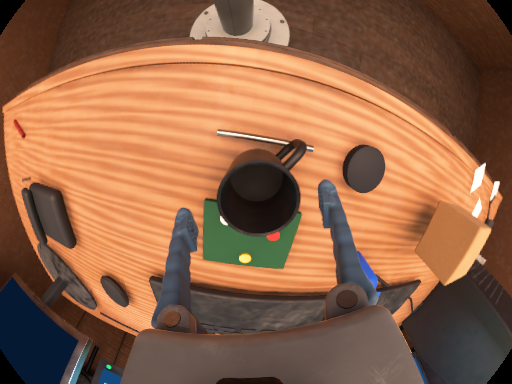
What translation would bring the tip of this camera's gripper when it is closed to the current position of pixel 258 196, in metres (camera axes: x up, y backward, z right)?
(0.009, -0.103, 0.005)

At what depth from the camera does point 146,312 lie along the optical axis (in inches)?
17.54

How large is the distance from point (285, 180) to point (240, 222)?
0.087 m

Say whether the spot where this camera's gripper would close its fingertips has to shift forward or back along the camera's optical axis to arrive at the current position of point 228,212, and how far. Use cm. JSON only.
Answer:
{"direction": "forward", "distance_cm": 3.4}

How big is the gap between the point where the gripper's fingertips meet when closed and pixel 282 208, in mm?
64

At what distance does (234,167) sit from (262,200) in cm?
11.8

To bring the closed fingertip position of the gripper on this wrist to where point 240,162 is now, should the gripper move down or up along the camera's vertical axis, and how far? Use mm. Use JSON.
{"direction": "up", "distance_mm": 46}

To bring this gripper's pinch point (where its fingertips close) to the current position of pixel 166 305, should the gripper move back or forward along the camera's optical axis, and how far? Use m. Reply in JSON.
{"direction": "back", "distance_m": 0.104}

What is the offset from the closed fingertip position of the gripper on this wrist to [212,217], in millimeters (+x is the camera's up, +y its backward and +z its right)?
(-26, -109, -70)

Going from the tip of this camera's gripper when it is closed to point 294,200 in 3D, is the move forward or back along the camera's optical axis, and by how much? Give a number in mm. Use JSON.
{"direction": "forward", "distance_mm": 25}

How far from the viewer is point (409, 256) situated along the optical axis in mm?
372

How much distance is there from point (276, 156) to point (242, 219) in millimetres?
95

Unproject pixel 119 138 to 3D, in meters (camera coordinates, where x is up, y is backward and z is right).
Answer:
(0.092, -0.240, -0.235)

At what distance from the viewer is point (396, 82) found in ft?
2.626

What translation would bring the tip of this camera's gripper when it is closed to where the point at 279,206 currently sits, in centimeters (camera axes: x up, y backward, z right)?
(-0.4, -6.4, 3.2)

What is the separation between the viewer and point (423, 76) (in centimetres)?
74.8

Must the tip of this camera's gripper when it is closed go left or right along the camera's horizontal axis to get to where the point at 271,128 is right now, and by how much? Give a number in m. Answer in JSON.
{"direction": "right", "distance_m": 0.023}

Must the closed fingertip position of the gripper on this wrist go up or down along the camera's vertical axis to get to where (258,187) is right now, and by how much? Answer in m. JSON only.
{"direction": "up", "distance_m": 0.022}

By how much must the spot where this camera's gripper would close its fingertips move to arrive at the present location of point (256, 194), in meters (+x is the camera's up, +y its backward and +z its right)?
(0.012, -0.102, 0.002)

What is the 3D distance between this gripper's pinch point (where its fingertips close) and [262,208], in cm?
8.5
